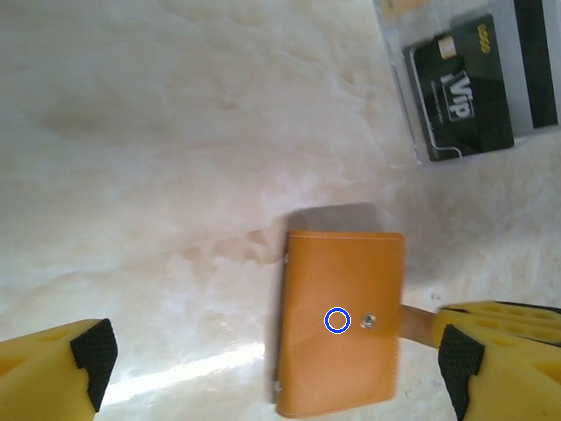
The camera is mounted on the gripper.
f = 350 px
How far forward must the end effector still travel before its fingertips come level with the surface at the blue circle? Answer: About 7.9 centimeters.
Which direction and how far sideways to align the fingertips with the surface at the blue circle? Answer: 3.4 centimeters to the right.
